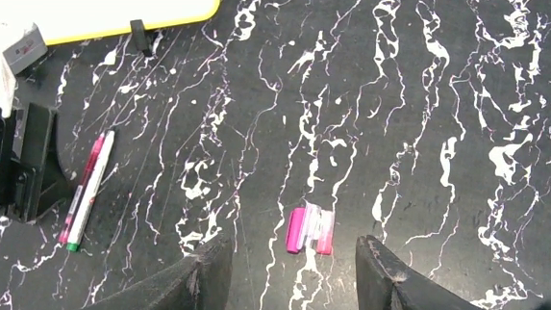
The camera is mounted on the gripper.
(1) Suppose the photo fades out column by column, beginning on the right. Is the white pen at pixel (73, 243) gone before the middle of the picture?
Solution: No.
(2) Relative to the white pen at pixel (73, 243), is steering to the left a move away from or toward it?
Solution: Toward.
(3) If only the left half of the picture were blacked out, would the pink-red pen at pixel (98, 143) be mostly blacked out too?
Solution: Yes.
